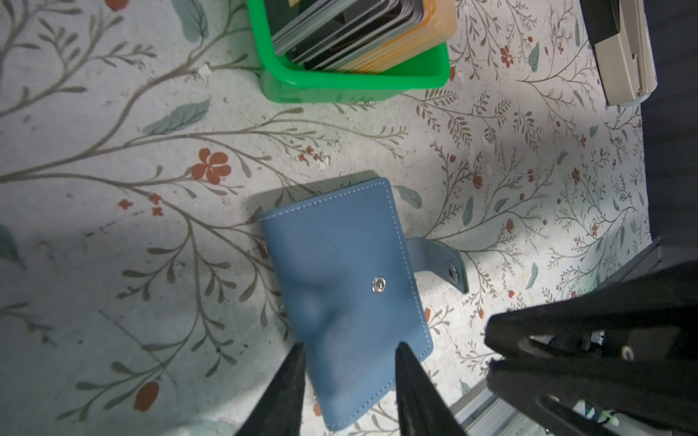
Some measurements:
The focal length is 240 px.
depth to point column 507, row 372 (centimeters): 9.0
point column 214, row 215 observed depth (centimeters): 11.1
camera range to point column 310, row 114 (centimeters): 13.3
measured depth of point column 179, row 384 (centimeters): 10.4
